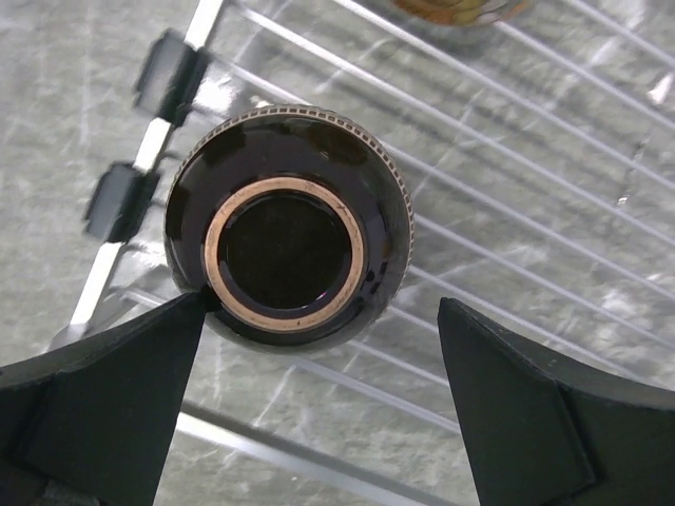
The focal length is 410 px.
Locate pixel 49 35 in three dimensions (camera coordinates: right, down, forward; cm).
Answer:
(-14.9, -11.4, 21.2)

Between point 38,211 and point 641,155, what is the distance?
35.3cm

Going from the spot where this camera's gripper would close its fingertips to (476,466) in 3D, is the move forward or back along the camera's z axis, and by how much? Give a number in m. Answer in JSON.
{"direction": "back", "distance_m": 0.042}

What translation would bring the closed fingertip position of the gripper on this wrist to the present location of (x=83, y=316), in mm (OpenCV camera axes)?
(-103, 9, 27)

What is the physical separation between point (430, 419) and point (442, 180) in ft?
0.518

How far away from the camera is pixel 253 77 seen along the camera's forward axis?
22.2 cm

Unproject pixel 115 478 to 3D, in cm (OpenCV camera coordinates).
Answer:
(-5.1, 5.1, 9.4)

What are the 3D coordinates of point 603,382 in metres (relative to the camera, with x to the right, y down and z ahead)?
(0.049, 0.023, 0.074)

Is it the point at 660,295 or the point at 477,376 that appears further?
the point at 660,295

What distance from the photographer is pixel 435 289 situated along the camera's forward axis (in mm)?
255

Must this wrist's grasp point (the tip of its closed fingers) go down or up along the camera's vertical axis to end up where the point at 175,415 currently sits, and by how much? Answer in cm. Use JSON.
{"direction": "down", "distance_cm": 3.2}

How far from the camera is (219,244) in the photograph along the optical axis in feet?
0.445

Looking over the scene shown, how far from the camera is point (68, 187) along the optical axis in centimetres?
22.9

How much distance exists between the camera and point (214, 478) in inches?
10.96

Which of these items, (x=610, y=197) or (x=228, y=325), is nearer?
(x=228, y=325)

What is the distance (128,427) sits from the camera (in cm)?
9.9

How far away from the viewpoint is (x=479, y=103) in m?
0.231

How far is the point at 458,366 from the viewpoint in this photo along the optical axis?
12.3 centimetres

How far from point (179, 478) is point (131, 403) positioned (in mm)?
218

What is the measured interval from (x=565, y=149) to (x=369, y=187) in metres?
0.166

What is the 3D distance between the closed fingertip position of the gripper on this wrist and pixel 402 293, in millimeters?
115

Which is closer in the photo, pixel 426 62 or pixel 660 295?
pixel 426 62

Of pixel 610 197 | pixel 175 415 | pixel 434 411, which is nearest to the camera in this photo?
pixel 175 415

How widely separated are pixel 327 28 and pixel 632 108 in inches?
7.10

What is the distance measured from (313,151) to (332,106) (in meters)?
0.108

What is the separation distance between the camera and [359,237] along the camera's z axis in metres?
0.135

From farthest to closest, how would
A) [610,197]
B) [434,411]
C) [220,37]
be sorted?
1. [434,411]
2. [610,197]
3. [220,37]
